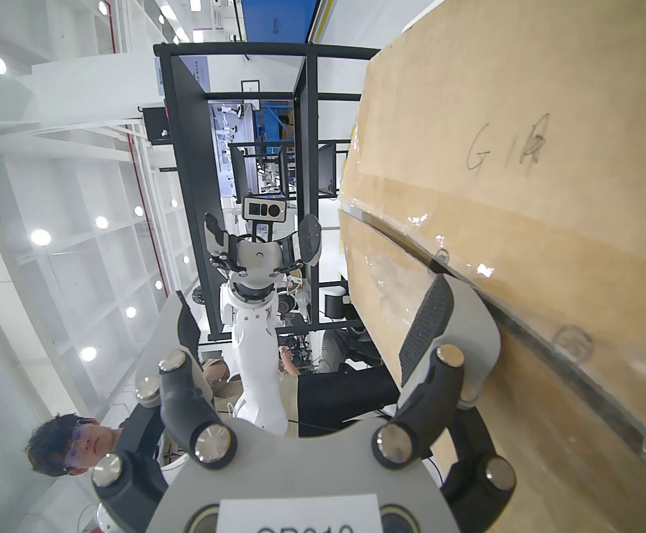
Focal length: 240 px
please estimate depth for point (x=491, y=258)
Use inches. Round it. Roughly 3 in.
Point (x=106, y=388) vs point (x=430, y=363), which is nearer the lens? Point (x=430, y=363).
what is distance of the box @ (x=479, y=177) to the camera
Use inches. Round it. Roughly 4 in.
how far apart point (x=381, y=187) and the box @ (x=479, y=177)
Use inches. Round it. Roughly 3 in.
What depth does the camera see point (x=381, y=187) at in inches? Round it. Roughly 6 in.
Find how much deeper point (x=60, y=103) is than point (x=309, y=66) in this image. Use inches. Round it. Roughly 68 in.
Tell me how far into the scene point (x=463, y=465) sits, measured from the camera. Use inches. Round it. Roughly 3 in.
